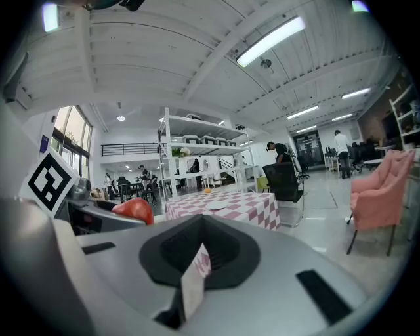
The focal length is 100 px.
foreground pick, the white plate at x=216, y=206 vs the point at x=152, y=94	the white plate at x=216, y=206
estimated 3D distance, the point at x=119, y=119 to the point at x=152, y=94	4.3 m
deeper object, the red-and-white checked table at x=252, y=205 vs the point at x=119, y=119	the point at x=119, y=119
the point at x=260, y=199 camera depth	0.6 m
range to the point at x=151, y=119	4.6 m
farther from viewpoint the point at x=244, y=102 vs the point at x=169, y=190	the point at x=169, y=190
